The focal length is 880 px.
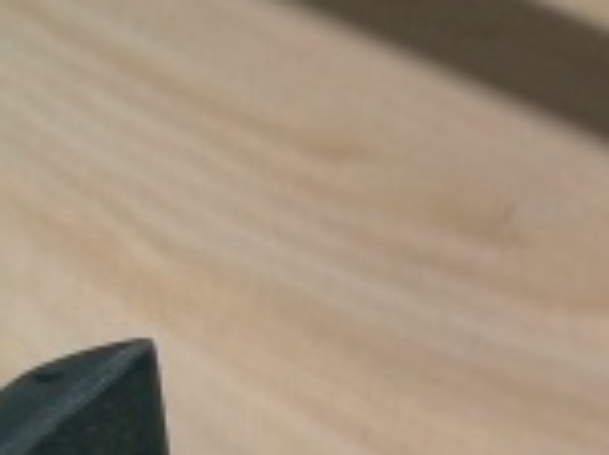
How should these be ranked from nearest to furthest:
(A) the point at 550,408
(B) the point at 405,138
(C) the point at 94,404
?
(C) the point at 94,404 < (A) the point at 550,408 < (B) the point at 405,138

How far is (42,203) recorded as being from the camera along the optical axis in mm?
302

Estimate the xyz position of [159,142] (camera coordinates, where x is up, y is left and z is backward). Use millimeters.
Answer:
(29, 49, -334)

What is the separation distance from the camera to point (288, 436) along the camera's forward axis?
0.765 ft

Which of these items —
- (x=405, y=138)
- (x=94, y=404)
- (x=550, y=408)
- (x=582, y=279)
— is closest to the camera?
(x=94, y=404)

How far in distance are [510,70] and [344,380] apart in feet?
0.695

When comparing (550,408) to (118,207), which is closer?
(550,408)

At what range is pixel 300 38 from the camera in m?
0.406

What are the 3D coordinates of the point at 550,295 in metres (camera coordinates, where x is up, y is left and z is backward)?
(-0.022, -0.081, -0.283)

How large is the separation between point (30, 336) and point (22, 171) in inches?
3.00

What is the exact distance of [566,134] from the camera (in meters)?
0.363

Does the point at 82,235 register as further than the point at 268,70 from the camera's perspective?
No

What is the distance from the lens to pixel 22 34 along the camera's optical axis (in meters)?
0.385

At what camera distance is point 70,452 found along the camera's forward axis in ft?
0.263

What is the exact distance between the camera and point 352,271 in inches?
11.28

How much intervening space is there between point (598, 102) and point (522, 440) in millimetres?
208

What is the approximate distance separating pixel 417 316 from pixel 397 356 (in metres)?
0.019

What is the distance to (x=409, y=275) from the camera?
0.287 metres

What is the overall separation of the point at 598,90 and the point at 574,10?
8.5 centimetres

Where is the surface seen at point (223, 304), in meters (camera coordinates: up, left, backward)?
(-0.023, 0.022, -0.271)

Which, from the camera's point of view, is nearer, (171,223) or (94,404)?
(94,404)

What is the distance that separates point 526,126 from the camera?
0.366 metres

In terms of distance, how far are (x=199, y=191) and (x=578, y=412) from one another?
0.148 m
